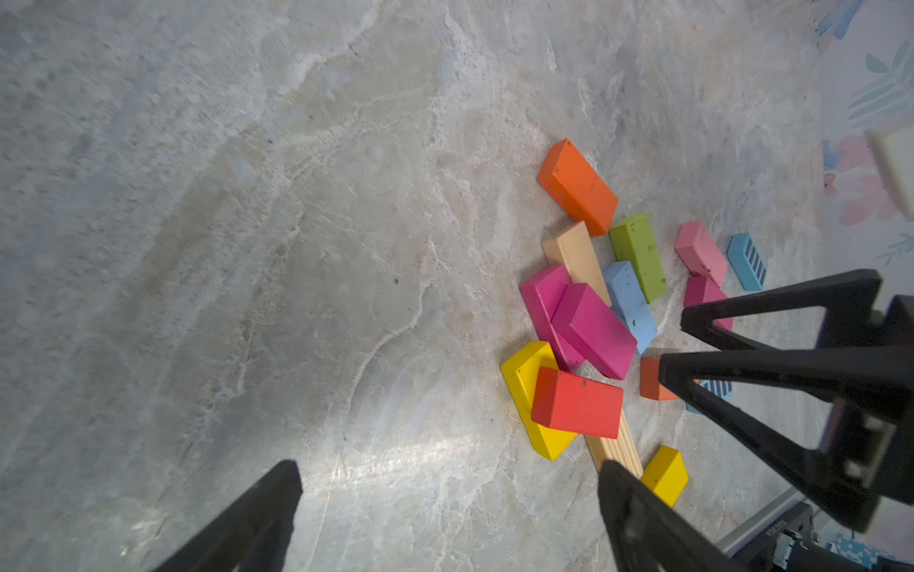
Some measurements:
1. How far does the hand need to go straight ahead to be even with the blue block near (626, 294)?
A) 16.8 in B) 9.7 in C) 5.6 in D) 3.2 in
C
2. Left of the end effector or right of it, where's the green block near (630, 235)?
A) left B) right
B
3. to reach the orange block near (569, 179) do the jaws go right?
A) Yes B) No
A
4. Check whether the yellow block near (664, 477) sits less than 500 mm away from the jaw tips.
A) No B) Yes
B
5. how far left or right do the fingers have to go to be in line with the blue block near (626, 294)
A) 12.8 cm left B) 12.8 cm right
B
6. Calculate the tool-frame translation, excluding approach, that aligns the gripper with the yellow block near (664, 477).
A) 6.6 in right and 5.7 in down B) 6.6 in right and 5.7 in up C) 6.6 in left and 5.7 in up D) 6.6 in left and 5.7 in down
A
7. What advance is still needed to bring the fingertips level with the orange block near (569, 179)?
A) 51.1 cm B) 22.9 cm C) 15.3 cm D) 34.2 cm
C
